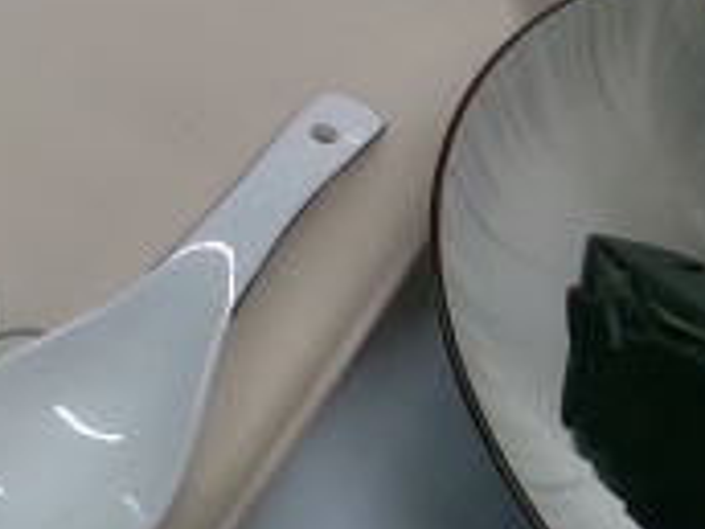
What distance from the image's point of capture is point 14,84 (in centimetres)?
20.6

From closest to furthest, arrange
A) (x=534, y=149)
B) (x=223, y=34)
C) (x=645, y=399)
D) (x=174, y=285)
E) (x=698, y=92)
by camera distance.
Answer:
(x=645, y=399)
(x=698, y=92)
(x=174, y=285)
(x=534, y=149)
(x=223, y=34)

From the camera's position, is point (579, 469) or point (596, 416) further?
point (579, 469)

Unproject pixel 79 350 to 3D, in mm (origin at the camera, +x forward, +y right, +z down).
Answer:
(159, -50, 16)

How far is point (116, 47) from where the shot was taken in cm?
21.6

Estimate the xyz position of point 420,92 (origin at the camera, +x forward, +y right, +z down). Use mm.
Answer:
(221, 15, -42)

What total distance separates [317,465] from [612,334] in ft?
0.282

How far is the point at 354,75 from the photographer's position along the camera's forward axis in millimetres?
221

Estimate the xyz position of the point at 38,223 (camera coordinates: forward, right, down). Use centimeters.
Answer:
(18.6, -6.8, -0.9)

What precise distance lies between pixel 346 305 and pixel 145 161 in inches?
2.24

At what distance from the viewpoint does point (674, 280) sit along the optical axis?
9.3 cm

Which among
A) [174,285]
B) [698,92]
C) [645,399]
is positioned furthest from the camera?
[174,285]

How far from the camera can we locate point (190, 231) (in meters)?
0.178

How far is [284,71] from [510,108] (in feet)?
0.189

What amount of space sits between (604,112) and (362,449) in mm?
94

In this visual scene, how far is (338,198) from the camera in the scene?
0.200m

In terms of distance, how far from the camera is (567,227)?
0.198 metres

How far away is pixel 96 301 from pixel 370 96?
0.085 meters

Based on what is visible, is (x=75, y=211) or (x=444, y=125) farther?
(x=444, y=125)

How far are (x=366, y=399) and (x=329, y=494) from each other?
2.1cm

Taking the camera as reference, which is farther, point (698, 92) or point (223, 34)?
point (223, 34)

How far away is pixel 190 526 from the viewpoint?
0.518 ft

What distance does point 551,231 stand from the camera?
195 millimetres
